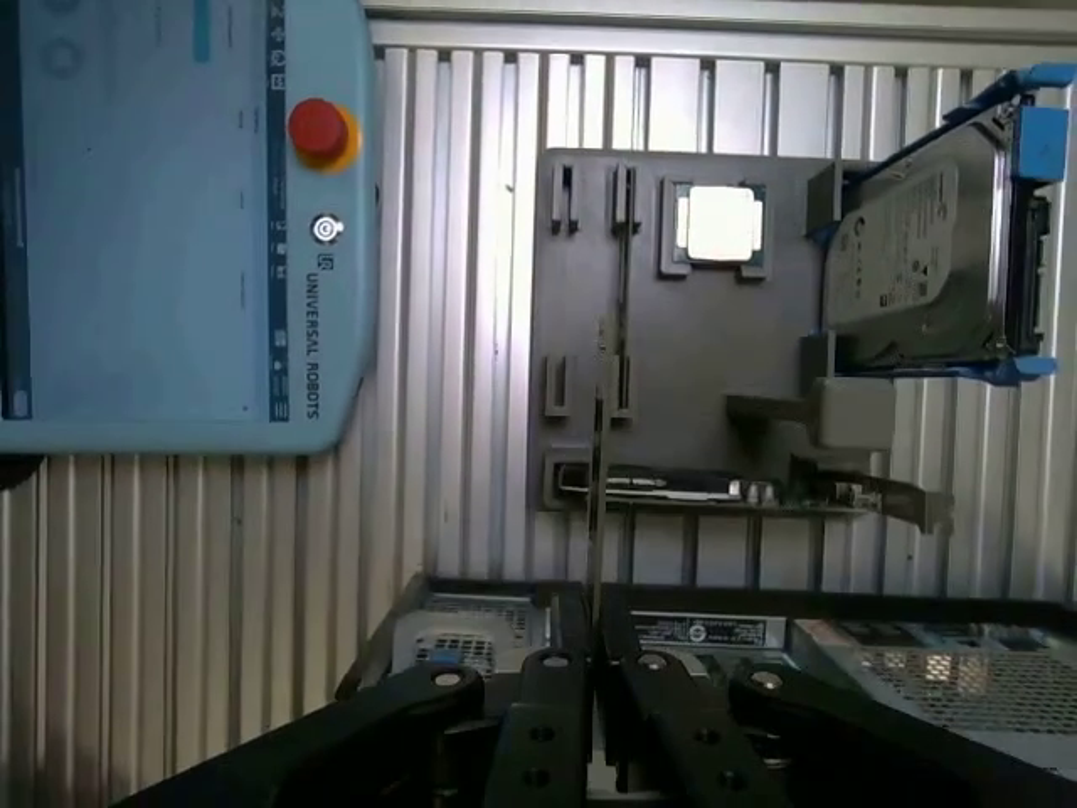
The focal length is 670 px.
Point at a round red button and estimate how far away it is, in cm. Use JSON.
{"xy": [315, 122], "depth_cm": 33.7}
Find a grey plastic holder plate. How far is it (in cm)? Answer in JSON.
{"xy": [712, 332], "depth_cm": 39.5}
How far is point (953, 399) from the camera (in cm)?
40.2
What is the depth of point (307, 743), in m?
0.083
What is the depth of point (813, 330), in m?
0.396
